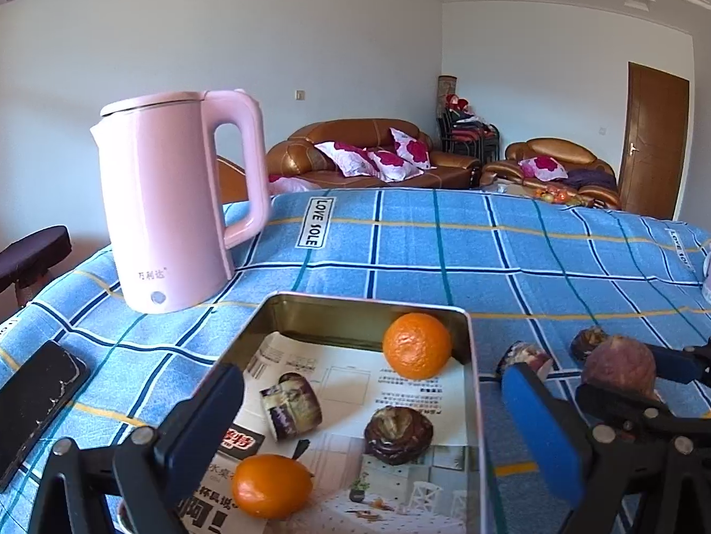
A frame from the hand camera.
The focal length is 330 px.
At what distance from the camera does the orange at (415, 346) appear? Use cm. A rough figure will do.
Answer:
Roughly 20 centimetres.
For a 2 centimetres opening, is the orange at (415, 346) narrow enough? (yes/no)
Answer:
No.
